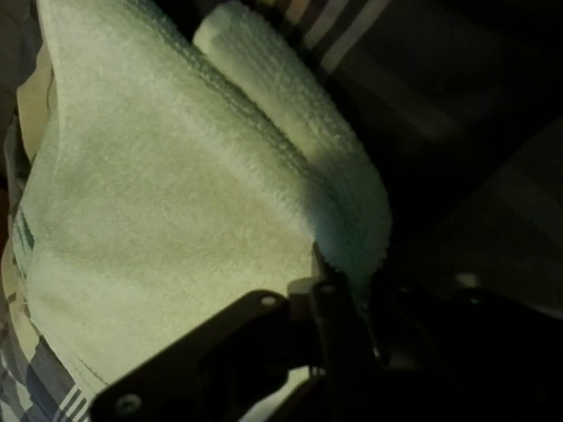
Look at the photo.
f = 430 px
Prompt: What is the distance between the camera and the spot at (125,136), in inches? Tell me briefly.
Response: About 7.9 in from the camera.

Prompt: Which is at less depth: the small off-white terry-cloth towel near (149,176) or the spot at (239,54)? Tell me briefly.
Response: It's the spot at (239,54).

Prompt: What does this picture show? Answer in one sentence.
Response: A dark robotic gripper is at a pale, folded terry-cloth towel lying on dark striped or plaid fabric in dim light.

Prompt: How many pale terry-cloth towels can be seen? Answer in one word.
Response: One

